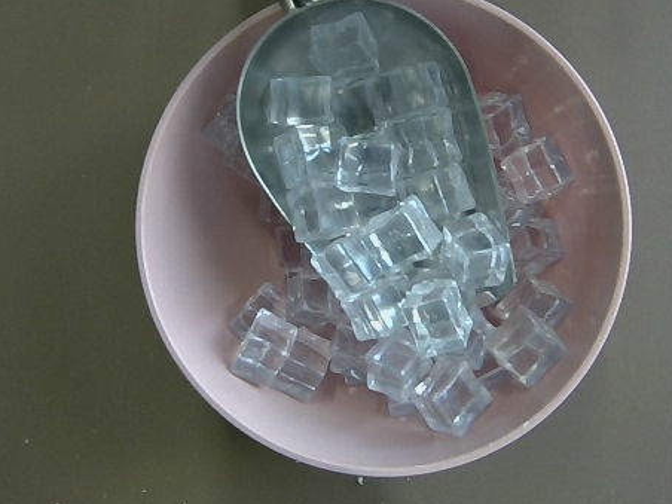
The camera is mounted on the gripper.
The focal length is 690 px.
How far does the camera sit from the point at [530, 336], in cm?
28.7 cm
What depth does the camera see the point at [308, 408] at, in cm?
31.9 cm
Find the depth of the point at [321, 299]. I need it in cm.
31.7 cm
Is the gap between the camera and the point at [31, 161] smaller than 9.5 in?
no
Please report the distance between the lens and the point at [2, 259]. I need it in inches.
15.9 in
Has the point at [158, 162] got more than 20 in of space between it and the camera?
no
